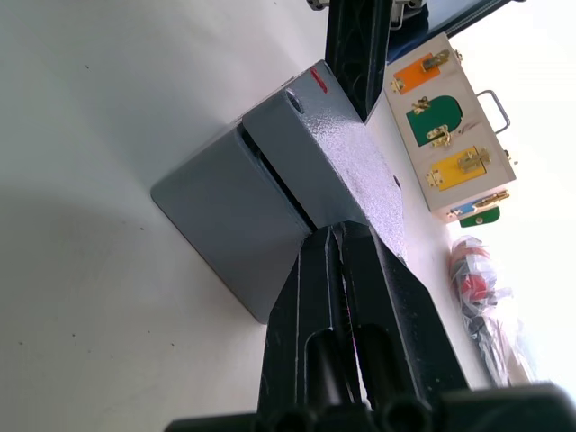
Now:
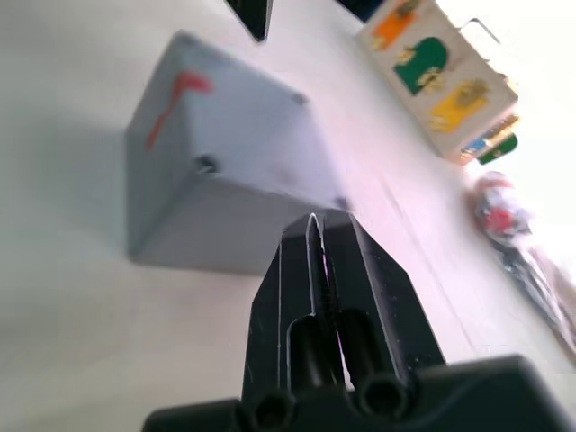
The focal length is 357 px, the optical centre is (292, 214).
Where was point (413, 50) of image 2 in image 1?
[429, 104]
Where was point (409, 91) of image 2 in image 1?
[415, 140]
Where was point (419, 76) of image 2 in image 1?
[430, 129]
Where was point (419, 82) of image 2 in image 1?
[428, 135]
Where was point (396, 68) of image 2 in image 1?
[409, 115]
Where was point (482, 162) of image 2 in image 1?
[463, 225]
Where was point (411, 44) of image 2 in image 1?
[429, 97]
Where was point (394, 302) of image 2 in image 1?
on the gripper
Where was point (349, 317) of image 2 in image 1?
on the gripper
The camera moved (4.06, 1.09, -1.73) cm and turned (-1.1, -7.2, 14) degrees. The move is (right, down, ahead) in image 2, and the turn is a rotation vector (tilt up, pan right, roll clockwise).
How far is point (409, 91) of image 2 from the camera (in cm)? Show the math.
In image 1: (415, 140)
Lens distortion: small
Corrected for the turn = (415, 140) rotated by (1.1, 7.2, -14) degrees = (444, 94)
Disparity in x = 444 − 409 = 35 px
Pixels from centre = 444 − 292 = 152 px
Depth = (focal length × move right − pixels from centre × move ahead) ÷ disparity = (357 × 4.06 − 152 × (-1.73)) ÷ 35 = (1449.42 − (-262.96)) ÷ 35 = 1712.38 ÷ 35 = 48.9 cm
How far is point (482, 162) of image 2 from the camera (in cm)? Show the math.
In image 1: (463, 225)
Lens distortion: small
Corrected for the turn = (463, 225) rotated by (1.1, 7.2, -14) degrees = (518, 168)
Disparity in x = 518 − 482 = 36 px
Pixels from centre = 518 − 292 = 226 px
Depth = (focal length × move right − pixels from centre × move ahead) ÷ disparity = (357 × 4.06 − 226 × (-1.73)) ÷ 36 = (1449.42 − (-390.98)) ÷ 36 = 1840.4 ÷ 36 = 51.1 cm
